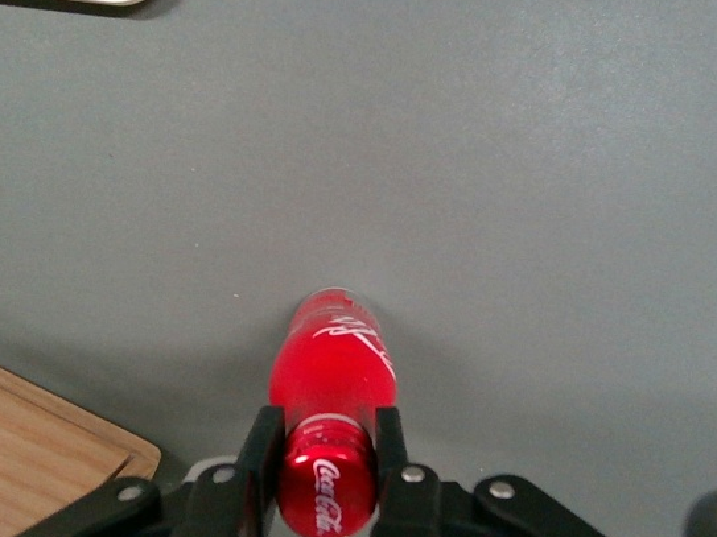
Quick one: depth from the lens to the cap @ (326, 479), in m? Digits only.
0.127
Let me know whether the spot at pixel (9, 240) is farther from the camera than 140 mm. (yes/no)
Yes
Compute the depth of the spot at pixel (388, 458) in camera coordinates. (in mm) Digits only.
119
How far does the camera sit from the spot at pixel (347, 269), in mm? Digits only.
311
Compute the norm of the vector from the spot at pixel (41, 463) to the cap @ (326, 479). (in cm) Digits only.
20.8
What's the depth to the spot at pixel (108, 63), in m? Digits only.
0.295
